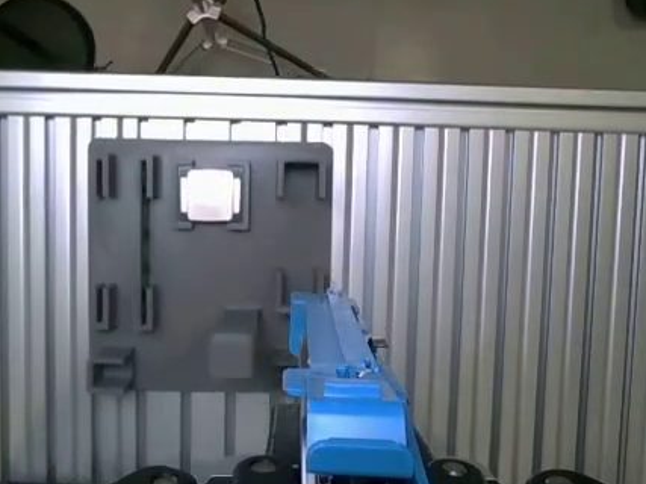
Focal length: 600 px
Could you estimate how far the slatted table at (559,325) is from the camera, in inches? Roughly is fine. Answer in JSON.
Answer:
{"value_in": 21}
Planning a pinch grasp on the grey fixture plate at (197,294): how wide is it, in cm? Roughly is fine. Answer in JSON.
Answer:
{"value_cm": 20}
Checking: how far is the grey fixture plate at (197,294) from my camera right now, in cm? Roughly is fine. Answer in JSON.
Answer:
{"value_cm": 51}
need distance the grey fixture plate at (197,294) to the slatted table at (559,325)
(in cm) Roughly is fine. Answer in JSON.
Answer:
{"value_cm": 32}
